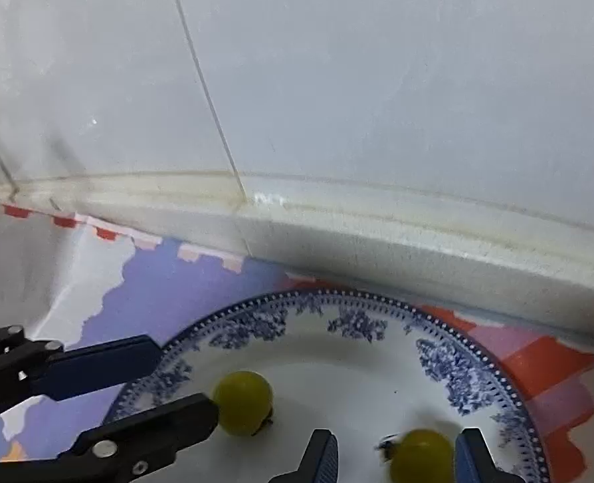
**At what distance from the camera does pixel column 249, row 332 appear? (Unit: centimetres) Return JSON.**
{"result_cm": 21.1}

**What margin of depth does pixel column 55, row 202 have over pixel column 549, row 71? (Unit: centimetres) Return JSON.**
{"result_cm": 30.2}

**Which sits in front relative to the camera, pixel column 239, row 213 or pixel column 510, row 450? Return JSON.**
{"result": "pixel column 510, row 450"}

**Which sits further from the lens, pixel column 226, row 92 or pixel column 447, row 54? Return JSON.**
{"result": "pixel column 226, row 92"}

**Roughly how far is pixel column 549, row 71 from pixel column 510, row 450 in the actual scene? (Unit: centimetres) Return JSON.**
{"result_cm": 14.1}

